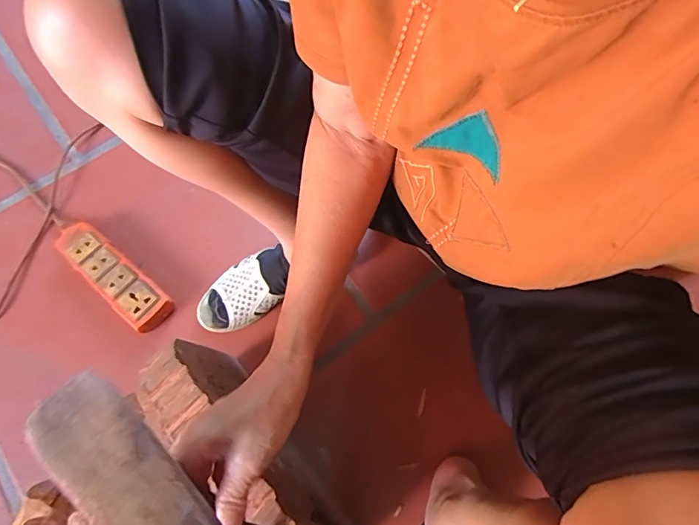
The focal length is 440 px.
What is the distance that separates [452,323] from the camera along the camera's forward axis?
0.629 meters

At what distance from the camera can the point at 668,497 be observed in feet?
0.608

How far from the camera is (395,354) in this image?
0.628 metres

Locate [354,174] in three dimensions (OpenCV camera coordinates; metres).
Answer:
(0.005, -0.074, 0.371)

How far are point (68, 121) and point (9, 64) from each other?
0.197m

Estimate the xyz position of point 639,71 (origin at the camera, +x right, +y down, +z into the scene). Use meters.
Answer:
(0.122, -0.081, 0.179)

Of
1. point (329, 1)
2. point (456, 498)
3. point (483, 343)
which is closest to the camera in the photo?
point (329, 1)

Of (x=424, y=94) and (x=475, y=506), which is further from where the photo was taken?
(x=475, y=506)

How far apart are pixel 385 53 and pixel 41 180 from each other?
72.6 centimetres

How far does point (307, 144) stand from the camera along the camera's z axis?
1.263 ft

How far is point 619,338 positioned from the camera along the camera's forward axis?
0.274m

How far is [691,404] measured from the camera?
0.216 m

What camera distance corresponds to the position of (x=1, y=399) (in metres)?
0.617

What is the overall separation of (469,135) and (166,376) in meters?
0.331

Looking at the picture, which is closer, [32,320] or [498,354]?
[498,354]

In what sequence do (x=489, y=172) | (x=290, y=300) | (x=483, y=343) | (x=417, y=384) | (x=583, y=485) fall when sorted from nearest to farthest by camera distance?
(x=583, y=485)
(x=489, y=172)
(x=290, y=300)
(x=483, y=343)
(x=417, y=384)

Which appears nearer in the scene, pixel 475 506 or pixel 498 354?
pixel 498 354

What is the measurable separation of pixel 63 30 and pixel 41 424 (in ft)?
0.818

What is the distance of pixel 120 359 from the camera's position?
2.184ft

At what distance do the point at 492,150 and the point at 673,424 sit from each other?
7.41 inches

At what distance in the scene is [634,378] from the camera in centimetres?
24.1

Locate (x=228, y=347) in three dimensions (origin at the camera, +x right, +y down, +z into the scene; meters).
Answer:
(-0.174, 0.123, 0.641)

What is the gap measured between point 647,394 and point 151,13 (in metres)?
0.383
